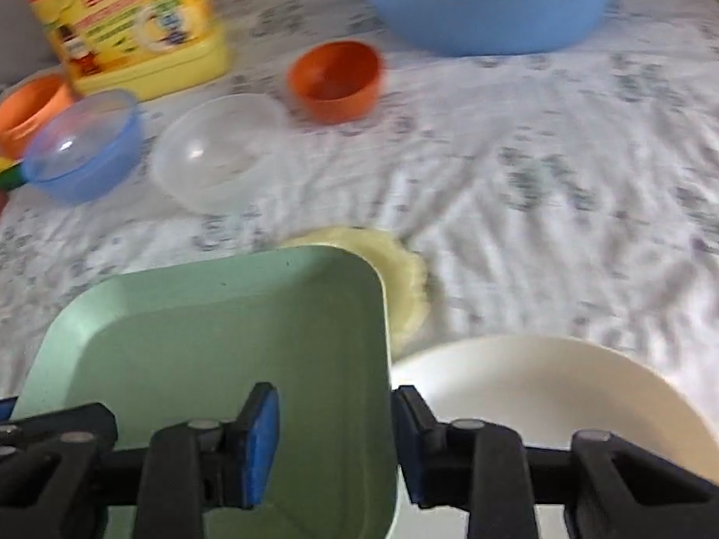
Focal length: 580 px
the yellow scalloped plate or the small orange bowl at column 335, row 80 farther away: The small orange bowl.
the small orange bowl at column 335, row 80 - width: 64 millimeters.
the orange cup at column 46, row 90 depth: 516 millimeters.
